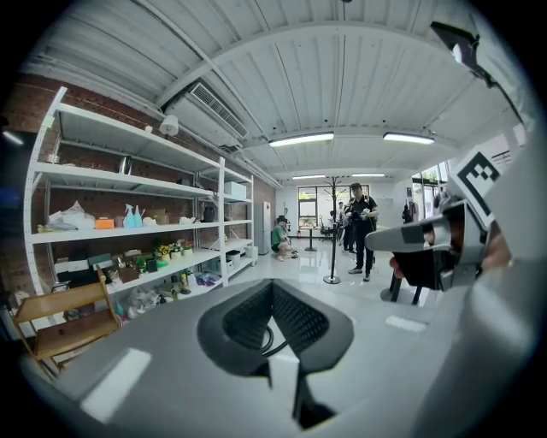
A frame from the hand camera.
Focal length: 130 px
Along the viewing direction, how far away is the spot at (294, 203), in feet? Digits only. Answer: 19
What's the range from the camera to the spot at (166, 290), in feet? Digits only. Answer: 4
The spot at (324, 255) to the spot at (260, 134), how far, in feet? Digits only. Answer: 11
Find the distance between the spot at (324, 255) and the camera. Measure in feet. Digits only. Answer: 11
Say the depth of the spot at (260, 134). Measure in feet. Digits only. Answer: 8
